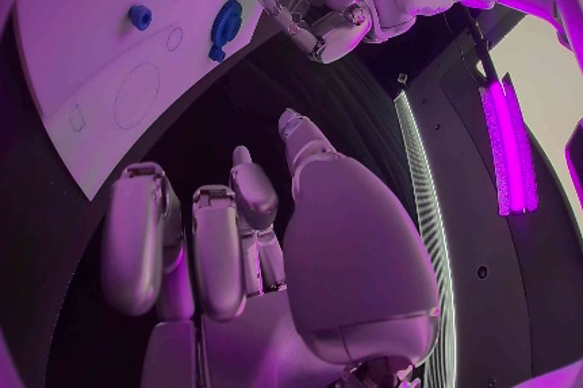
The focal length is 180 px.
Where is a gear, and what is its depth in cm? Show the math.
Position in the image: (226, 22)
Edges: (210, 58), (238, 1)
Apparent size = sqrt((238 - 210)**2 + (58 - 1)**2) = 64 px
Real size ~ 8.0 cm
Depth = focal length * real size / apparent size = 180 * 8.0 / 64 = 22.5 cm
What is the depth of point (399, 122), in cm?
258.1
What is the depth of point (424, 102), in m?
2.216
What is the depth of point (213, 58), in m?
0.239
